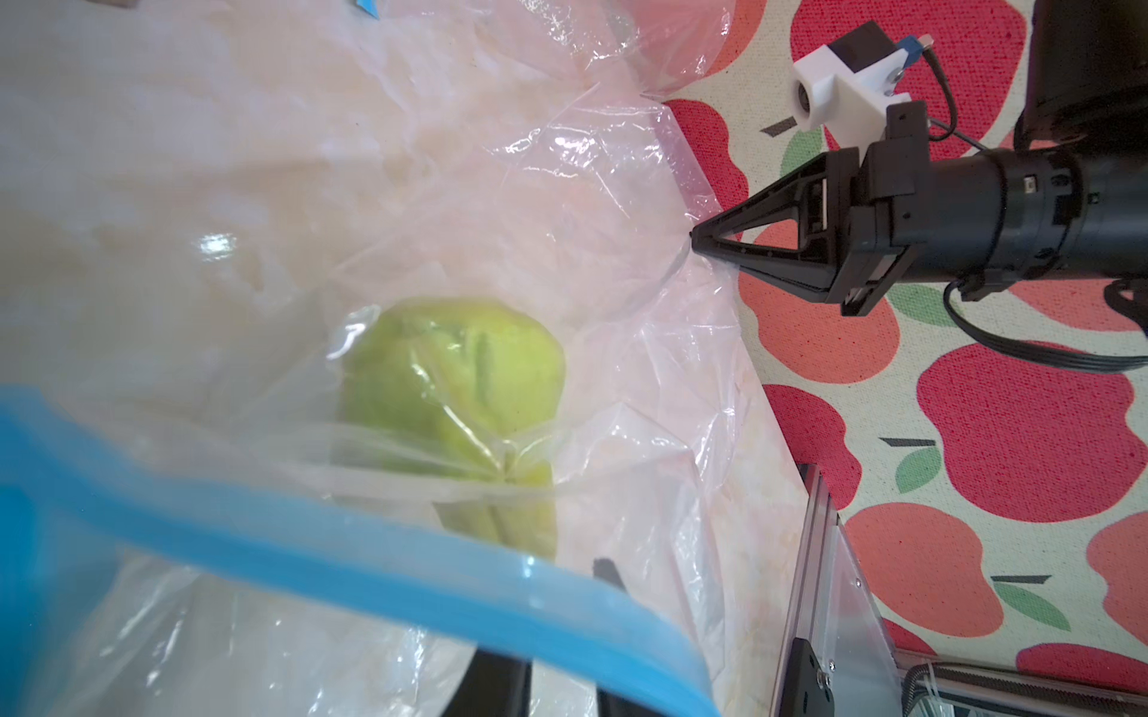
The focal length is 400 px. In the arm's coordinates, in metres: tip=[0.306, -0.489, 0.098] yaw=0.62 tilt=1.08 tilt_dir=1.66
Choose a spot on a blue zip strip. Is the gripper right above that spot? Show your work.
Blue zip strip: at (488, 596)
Spot straight below the gripper: (414, 560)
Offset right in the picture ≈ 0.003 m
Offset up in the picture ≈ -0.007 m
Picture right, in the arm's axes = (cos(yaw), sin(yaw)) = (cos(0.62), sin(0.62)) = (0.814, 0.581)
Picture up, in the arm's axes = (-sin(yaw), cos(yaw)) = (-0.581, 0.814)
Move = offset right × picture right + offset up × picture up = 0.003 × (0.814, 0.581) + (-0.007) × (-0.581, 0.814) = (0.007, -0.004) m
Target = tip + move = (0.306, -0.489) + (0.007, -0.004) = (0.313, -0.493) m
Distance to move = √(0.007² + (-0.004)²) = 0.008 m
Lined up (within 0.02 m)? 0.008 < 0.02, so yes
